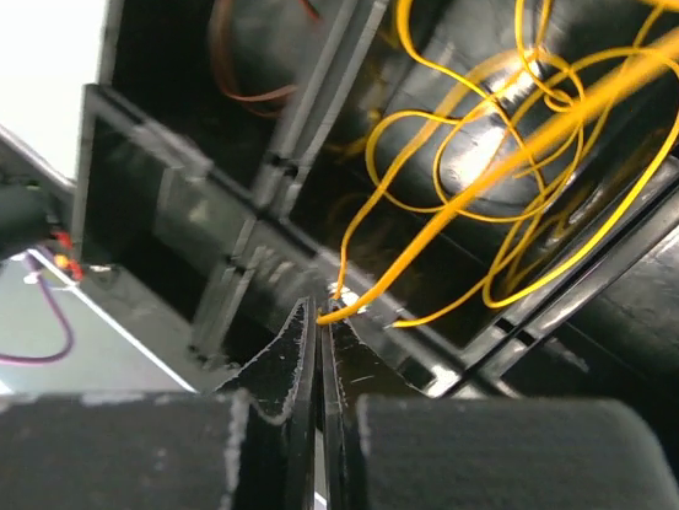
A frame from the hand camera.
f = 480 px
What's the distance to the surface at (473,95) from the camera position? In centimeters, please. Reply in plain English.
Estimated at 24.1 centimeters.
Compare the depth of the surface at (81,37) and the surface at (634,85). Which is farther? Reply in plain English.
the surface at (81,37)
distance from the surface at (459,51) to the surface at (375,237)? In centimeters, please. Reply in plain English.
~10.1 centimeters
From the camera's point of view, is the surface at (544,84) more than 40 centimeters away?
No.
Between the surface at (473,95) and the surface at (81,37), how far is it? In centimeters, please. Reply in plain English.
Straight line: 28.9 centimeters.
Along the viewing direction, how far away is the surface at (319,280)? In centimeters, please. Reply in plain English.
22.9 centimeters.
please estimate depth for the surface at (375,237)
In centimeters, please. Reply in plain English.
I'd estimate 25.3 centimeters.
